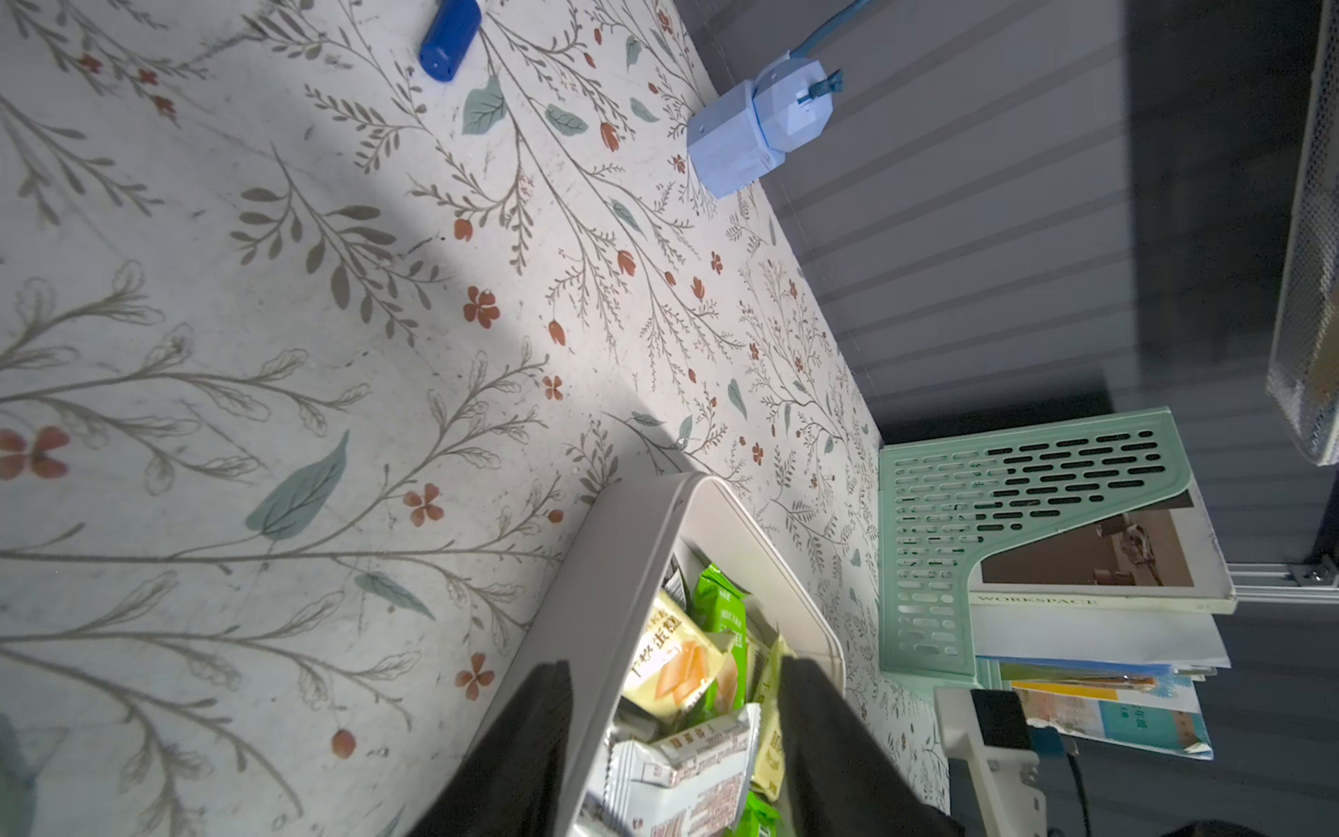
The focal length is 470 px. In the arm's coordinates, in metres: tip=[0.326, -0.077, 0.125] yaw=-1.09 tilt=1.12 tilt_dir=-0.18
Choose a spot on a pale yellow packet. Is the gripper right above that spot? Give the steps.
Pale yellow packet: pixel (676, 660)
Where the gripper would land: (415, 646)
Gap right in the picture ≈ 0.099 m
Gap up in the picture ≈ -0.011 m
Picture right, in the arm's axes = (cos(yaw), sin(yaw)) = (cos(-1.09), sin(-1.09)) = (0.462, -0.887)
Picture up, in the arm's axes = (-sin(yaw), cos(yaw)) = (0.887, 0.462)
Move = gap right · picture right + gap up · picture up = 0.099 · (0.462, -0.887) + (-0.011) · (0.887, 0.462) = (0.036, -0.093) m
Goal = tip + move = (0.326, -0.077) + (0.036, -0.093) = (0.362, -0.170) m
Distance to move = √(0.036² + (-0.093)²) = 0.100 m
Lined up (within 0.02 m)? 0.100 ≥ 0.02, so no
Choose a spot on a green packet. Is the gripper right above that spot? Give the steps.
Green packet: pixel (718, 600)
Where the gripper would land: (415, 646)
Gap right in the picture ≈ 0.143 m
Gap up in the picture ≈ 0.011 m
Picture right, in the arm's axes = (cos(yaw), sin(yaw)) = (cos(-1.09), sin(-1.09)) = (0.462, -0.887)
Picture up, in the arm's axes = (-sin(yaw), cos(yaw)) = (0.887, 0.462)
Move = gap right · picture right + gap up · picture up = 0.143 · (0.462, -0.887) + 0.011 · (0.887, 0.462) = (0.076, -0.122) m
Goal = tip + move = (0.326, -0.077) + (0.076, -0.122) = (0.402, -0.199) m
Distance to move = √(0.076² + (-0.122)²) = 0.144 m
Lined up (within 0.02 m)? 0.144 ≥ 0.02, so no
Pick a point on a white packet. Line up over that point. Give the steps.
White packet: pixel (676, 792)
Where the gripper would land: (415, 646)
Gap right in the picture ≈ 0.093 m
Gap up in the picture ≈ -0.055 m
Picture right, in the arm's axes = (cos(yaw), sin(yaw)) = (cos(-1.09), sin(-1.09)) = (0.462, -0.887)
Picture up, in the arm's axes = (-sin(yaw), cos(yaw)) = (0.887, 0.462)
Move = gap right · picture right + gap up · picture up = 0.093 · (0.462, -0.887) + (-0.055) · (0.887, 0.462) = (-0.006, -0.108) m
Goal = tip + move = (0.326, -0.077) + (-0.006, -0.108) = (0.320, -0.185) m
Distance to move = √((-0.006)² + (-0.108)²) = 0.108 m
Lined up to begin with (within 0.02 m)? 0.108 ≥ 0.02, so no
